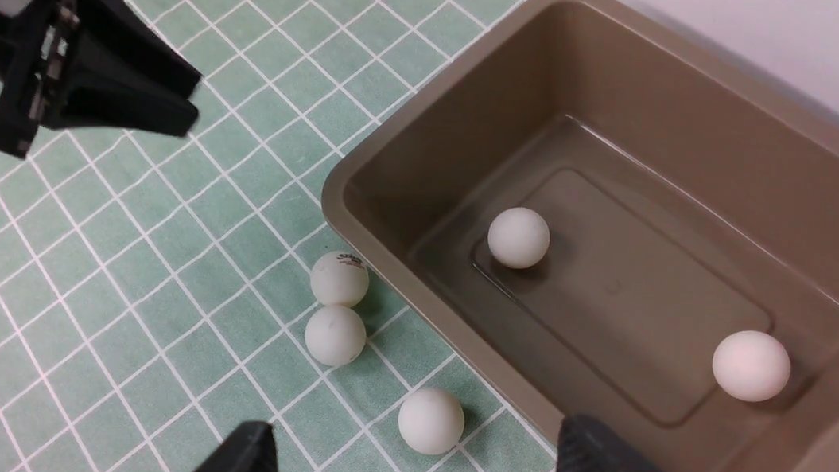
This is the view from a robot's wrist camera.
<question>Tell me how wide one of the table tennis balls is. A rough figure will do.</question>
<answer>41 millimetres</answer>
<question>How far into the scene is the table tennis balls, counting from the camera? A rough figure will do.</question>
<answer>471 millimetres</answer>
